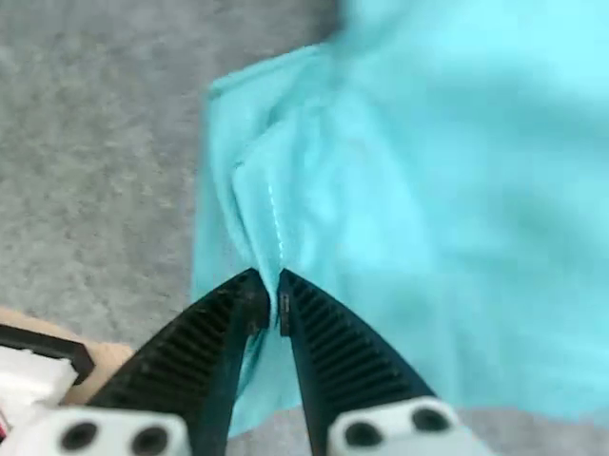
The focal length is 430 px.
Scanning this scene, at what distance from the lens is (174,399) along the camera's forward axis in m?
0.083

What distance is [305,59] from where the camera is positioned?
12.6cm

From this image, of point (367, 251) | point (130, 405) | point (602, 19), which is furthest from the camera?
point (367, 251)

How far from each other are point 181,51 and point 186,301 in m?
0.092

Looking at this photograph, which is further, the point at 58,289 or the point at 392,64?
the point at 58,289

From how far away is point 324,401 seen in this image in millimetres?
86

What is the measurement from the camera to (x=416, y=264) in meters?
0.152

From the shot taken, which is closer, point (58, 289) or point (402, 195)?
point (402, 195)

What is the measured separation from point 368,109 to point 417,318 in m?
0.079

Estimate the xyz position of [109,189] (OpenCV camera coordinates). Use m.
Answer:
(-0.065, -0.011, 0.150)

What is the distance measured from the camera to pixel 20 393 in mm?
172

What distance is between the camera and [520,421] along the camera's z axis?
194mm

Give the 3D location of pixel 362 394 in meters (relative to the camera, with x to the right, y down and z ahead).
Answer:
(0.012, 0.034, 0.086)

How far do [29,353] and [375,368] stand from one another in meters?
0.156

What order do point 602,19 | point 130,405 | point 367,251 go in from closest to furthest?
point 130,405 → point 602,19 → point 367,251

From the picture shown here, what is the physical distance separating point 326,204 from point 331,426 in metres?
0.077

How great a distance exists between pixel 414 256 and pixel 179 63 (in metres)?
0.099

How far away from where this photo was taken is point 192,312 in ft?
0.359

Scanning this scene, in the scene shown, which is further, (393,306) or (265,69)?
(393,306)

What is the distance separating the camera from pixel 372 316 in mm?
160

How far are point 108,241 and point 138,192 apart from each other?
24 mm

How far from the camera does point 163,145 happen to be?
0.142 m

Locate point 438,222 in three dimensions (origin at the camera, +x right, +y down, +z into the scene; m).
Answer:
(0.047, 0.000, 0.146)
